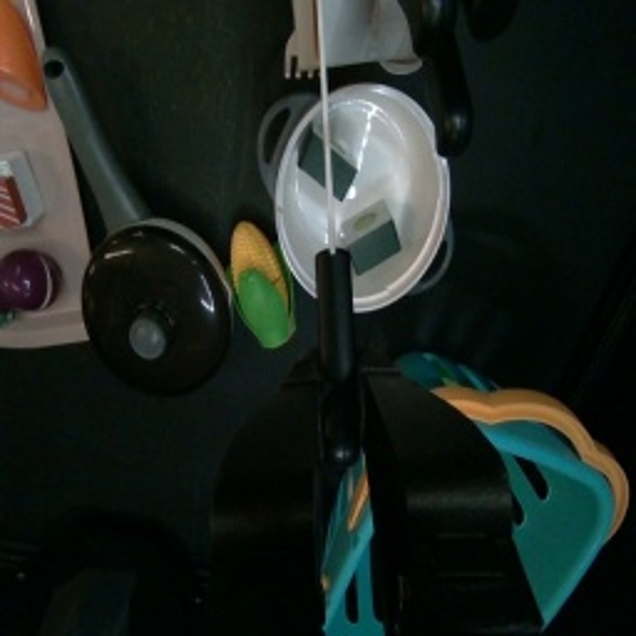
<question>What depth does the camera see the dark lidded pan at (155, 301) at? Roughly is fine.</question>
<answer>about 29 cm</answer>
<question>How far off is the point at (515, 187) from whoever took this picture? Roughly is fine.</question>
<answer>about 32 cm</answer>
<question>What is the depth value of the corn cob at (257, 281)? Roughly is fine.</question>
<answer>about 29 cm</answer>
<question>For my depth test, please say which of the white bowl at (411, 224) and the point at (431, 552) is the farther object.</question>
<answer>the white bowl at (411, 224)</answer>
